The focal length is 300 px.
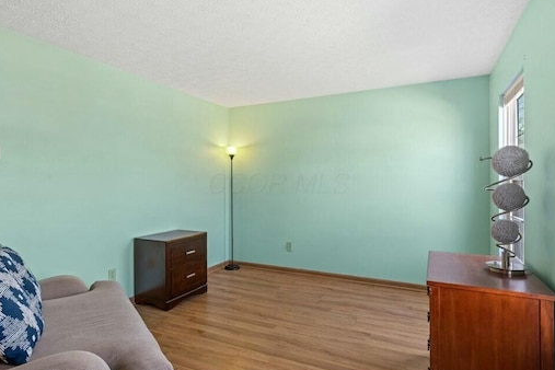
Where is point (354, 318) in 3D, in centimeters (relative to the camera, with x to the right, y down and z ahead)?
(70, 121, 273)

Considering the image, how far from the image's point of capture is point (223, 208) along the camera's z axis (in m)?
4.49

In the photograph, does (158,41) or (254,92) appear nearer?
(158,41)

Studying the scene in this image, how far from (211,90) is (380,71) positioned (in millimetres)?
1968

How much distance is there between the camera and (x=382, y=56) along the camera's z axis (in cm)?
266

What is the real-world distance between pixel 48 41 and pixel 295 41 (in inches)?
77.9

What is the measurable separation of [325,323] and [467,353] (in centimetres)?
137

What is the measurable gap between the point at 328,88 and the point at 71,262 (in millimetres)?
3199

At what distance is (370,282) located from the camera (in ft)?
11.9

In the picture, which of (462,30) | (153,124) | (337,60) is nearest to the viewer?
(462,30)

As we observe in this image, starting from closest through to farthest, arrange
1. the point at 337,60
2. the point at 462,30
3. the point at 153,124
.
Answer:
the point at 462,30, the point at 337,60, the point at 153,124

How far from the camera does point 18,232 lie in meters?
2.27

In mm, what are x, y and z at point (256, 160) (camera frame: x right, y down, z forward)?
(-305, -364, 4376)

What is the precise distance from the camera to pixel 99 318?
5.29 feet

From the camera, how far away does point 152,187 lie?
3335 mm

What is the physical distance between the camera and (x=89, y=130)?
8.96 feet

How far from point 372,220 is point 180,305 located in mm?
2369

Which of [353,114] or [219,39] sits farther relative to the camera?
[353,114]

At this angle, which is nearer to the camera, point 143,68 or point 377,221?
point 143,68

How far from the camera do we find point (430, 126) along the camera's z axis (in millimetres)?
3340

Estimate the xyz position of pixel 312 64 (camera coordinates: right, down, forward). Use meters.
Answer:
(0.34, -1.16, 2.85)

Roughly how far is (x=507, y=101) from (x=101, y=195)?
3799mm

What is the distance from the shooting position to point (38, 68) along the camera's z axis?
7.79ft
